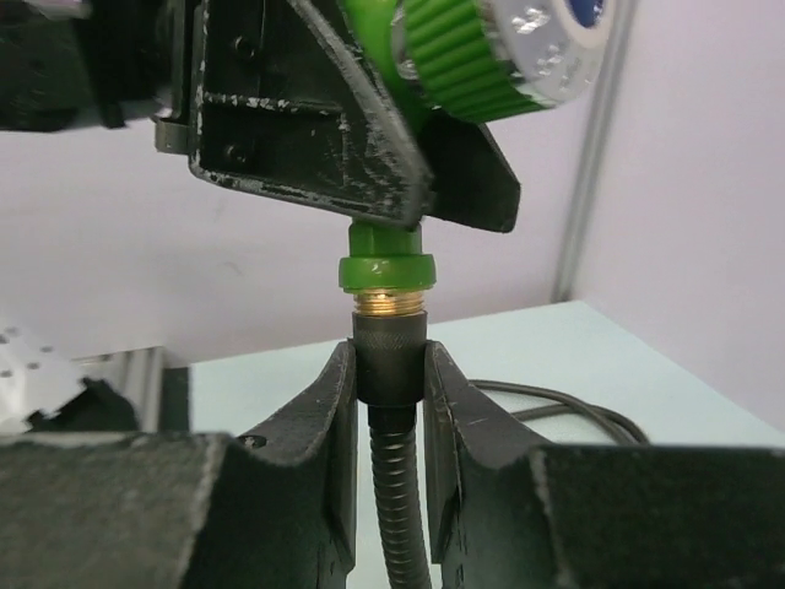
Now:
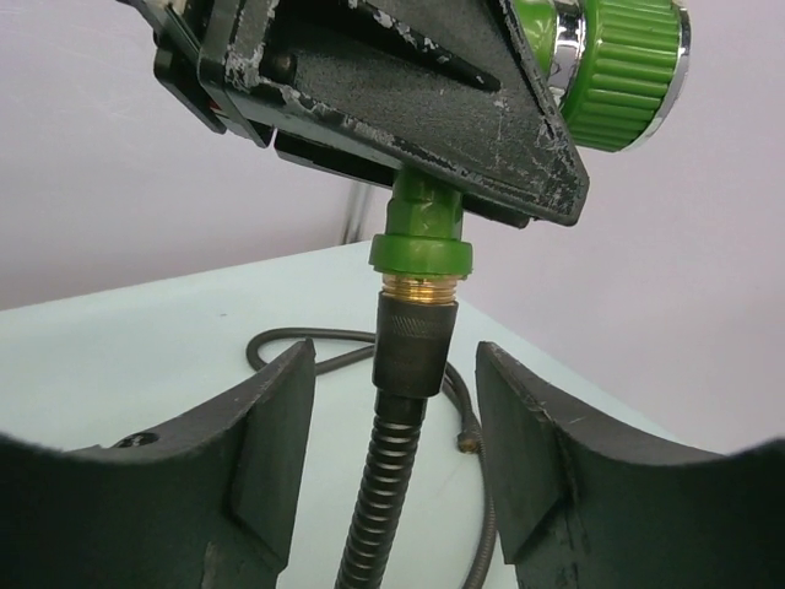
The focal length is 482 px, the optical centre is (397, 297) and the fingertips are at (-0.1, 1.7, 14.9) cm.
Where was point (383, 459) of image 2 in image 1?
[383, 466]
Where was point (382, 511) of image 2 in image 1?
[394, 513]
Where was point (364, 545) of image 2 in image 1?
[391, 544]
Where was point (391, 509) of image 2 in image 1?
[405, 511]
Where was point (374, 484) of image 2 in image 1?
[382, 490]
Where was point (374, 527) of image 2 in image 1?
[392, 527]
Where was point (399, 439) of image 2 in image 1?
[393, 446]
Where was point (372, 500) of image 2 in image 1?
[383, 504]
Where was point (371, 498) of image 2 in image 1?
[382, 503]
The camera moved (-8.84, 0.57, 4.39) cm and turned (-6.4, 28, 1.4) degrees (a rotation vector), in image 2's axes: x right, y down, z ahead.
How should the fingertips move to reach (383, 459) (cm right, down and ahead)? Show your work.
Match in image 1: (383, 466)
Lens distortion: small
Without the rotation = (383, 466) rotated by (6.4, -28, -1.4) degrees = (132, 430)
Shift in x = 132 - 383 = -251 px
Pixels from centre = 132 - 397 = -265 px
Depth = (focal length × move right - pixels from centre × move ahead) / shift = (482 × (-8.84) - (-265) × 4.39) / (-251) = (-4260.88 - (-1163.35)) / (-251) = -3097.53 / (-251) = 12.3 cm
Right of the camera = (x - centre x) × depth / focal length = (383 - 397) × 12.3 / 482 = -0.4 cm
Down from the camera = (y - centre y) × depth / focal length = (459 - 297) × 12.3 / 482 = 4.1 cm
Offset = (right, down, depth) - fingertips = (-0.4, 4.1, 12.3) - (-0.1, 1.7, 14.9) = (-0.3, 2.4, -2.6) cm
Between the fingers? maybe
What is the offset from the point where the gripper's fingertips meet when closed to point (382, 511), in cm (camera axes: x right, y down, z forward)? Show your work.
Match in image 1: (394, 513)
Lens distortion: small
Without the rotation = (394, 513) rotated by (6.4, -28, -1.4) degrees = (148, 477)
Shift in x = 148 - 382 = -234 px
Pixels from centre = 148 - 397 = -249 px
Depth = (focal length × move right - pixels from centre × move ahead) / shift = (482 × (-8.84) - (-249) × 4.39) / (-234) = (-4260.88 - (-1093.11)) / (-234) = -3167.77 / (-234) = 13.5 cm
Right of the camera = (x - centre x) × depth / focal length = (382 - 397) × 13.5 / 482 = -0.4 cm
Down from the camera = (y - centre y) × depth / focal length = (511 - 297) × 13.5 / 482 = 6.0 cm
Offset = (right, down, depth) - fingertips = (-0.4, 6.0, 13.5) - (-0.1, 1.7, 14.9) = (-0.3, 4.3, -1.4) cm
Between the fingers? maybe
